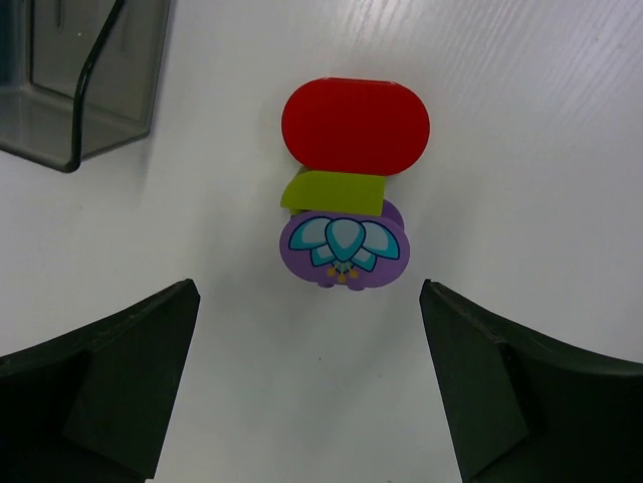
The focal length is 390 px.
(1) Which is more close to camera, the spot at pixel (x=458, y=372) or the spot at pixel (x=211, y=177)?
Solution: That would be the spot at pixel (x=458, y=372).
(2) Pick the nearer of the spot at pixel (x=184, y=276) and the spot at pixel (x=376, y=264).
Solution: Closer: the spot at pixel (x=376, y=264)
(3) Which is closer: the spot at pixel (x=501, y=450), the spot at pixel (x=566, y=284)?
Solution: The spot at pixel (x=501, y=450), I think.
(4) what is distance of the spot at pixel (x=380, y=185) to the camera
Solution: Somewhere near 175 millimeters.
